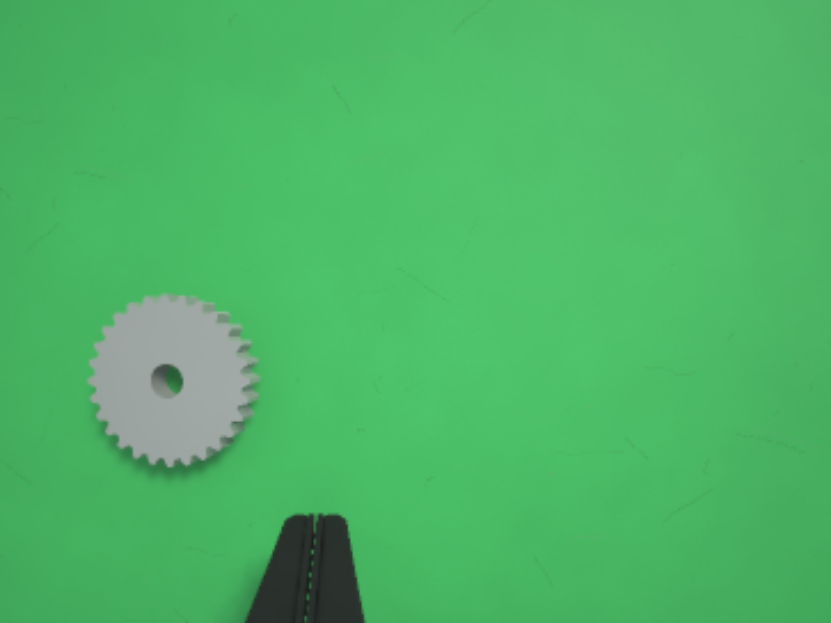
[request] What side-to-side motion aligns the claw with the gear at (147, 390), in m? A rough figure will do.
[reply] 0.05 m to the left
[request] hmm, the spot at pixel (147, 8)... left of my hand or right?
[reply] left
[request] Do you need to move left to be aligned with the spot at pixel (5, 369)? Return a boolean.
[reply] true
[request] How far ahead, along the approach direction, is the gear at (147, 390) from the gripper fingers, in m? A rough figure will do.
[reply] 0.04 m
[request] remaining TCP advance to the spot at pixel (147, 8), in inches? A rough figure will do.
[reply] 4 in
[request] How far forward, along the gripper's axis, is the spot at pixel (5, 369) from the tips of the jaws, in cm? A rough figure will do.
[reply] 6 cm
